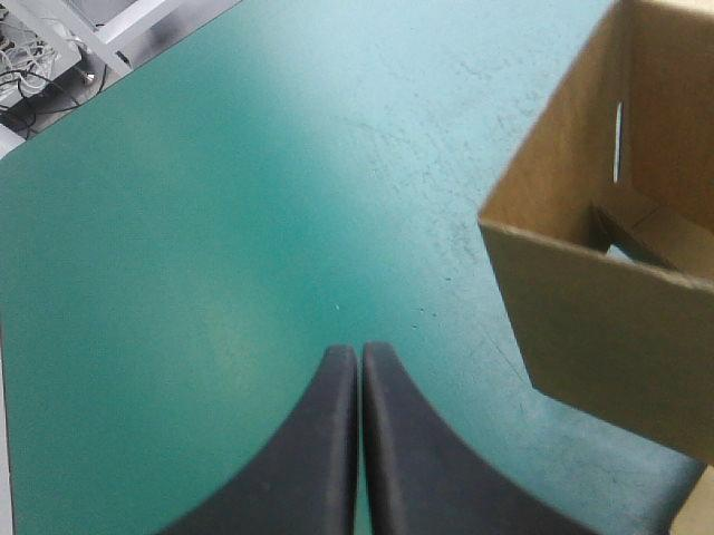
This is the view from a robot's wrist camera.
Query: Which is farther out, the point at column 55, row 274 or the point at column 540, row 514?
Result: That would be the point at column 55, row 274.
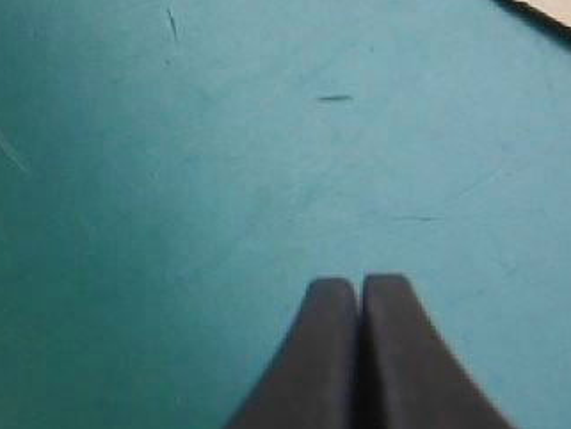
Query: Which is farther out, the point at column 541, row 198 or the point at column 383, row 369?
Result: That would be the point at column 541, row 198.
